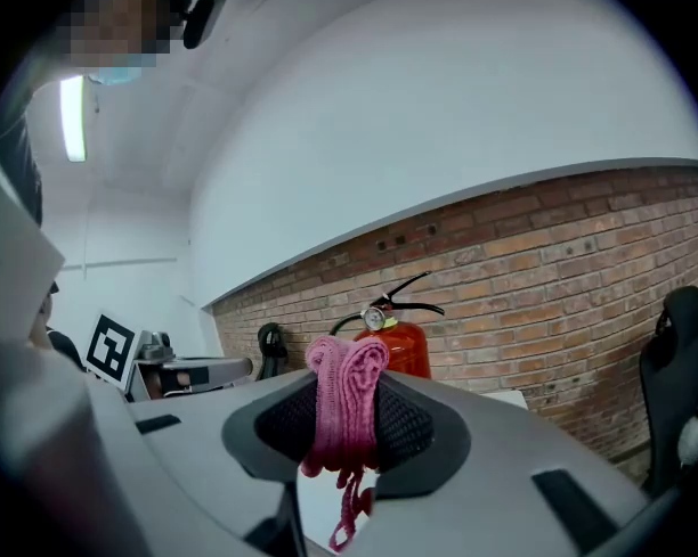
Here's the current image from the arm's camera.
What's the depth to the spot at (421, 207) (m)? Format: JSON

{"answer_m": 0.476}

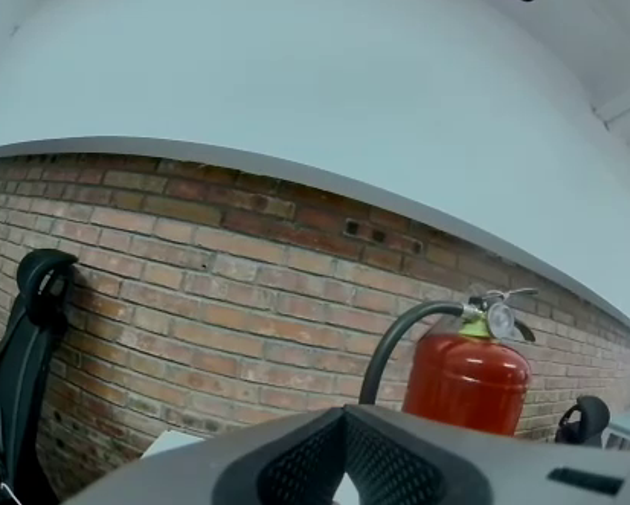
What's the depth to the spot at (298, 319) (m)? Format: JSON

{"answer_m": 0.549}

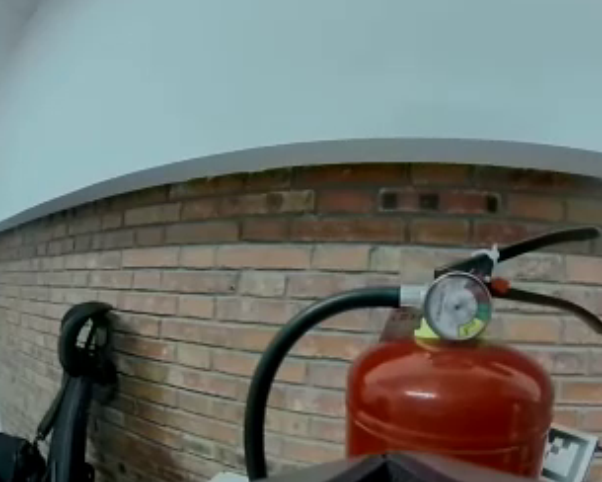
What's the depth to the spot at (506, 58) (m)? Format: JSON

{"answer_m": 0.383}

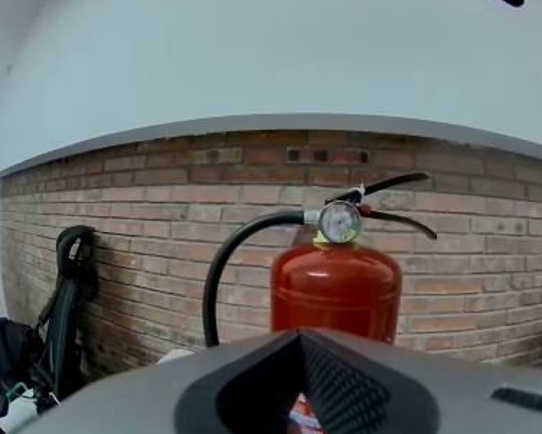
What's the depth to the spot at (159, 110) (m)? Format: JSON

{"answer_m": 0.535}

